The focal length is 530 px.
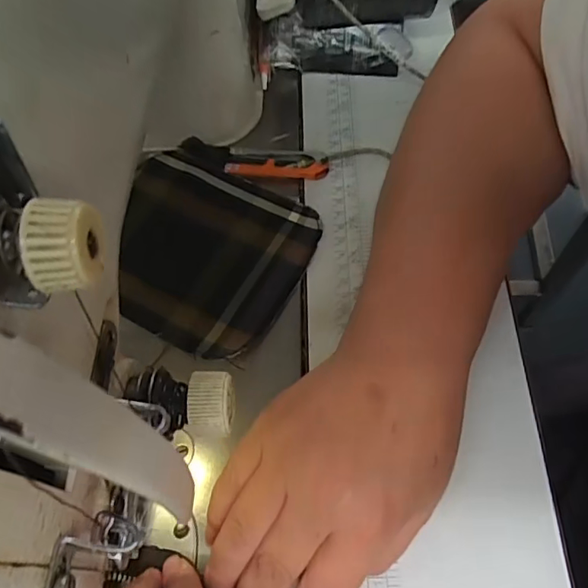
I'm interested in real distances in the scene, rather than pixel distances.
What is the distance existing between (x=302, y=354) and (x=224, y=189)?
0.12 meters

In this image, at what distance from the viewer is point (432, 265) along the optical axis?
262 millimetres

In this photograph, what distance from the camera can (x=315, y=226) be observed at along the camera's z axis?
0.33 m

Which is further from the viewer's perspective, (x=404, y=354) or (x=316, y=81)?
(x=316, y=81)

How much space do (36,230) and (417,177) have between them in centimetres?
24.9

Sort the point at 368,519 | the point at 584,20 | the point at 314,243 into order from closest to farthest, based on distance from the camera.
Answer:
the point at 368,519
the point at 584,20
the point at 314,243

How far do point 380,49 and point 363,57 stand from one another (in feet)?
0.07

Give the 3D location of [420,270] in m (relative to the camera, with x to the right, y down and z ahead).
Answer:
(0.063, -0.011, 0.266)

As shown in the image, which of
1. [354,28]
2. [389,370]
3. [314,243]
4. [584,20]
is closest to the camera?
[389,370]

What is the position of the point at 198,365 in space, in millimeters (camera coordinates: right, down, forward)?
(-53, 40, 295)

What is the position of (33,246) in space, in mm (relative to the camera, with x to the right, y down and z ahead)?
(-39, -7, 80)

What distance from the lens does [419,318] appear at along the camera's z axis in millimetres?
252

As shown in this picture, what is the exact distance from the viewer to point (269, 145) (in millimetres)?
367

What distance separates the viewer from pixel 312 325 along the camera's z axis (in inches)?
12.15

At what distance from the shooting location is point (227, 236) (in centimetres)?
34.0

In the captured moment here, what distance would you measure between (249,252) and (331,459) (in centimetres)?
15.8

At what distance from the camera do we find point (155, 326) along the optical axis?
0.31 m

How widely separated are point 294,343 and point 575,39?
208 mm

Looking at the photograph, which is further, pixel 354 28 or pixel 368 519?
pixel 354 28

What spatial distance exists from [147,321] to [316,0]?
0.23m

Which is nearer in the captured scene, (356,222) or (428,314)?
(428,314)

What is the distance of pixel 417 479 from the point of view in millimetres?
213

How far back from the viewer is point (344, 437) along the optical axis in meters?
0.21
